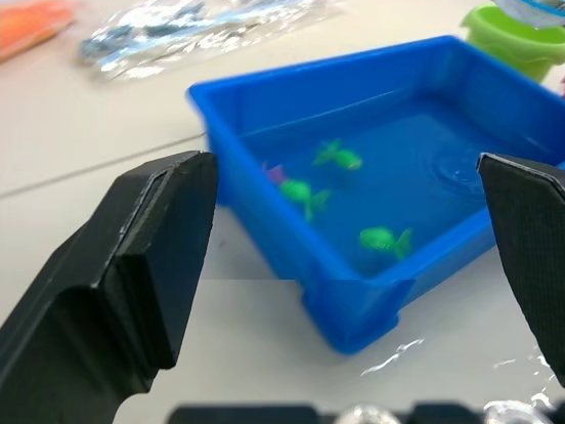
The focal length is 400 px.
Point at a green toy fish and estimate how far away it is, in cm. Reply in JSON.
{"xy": [297, 191], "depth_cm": 29.3}
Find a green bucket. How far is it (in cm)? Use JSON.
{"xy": [530, 50], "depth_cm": 40.2}
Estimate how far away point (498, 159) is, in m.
0.09
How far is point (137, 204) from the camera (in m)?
0.07
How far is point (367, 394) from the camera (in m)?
0.21
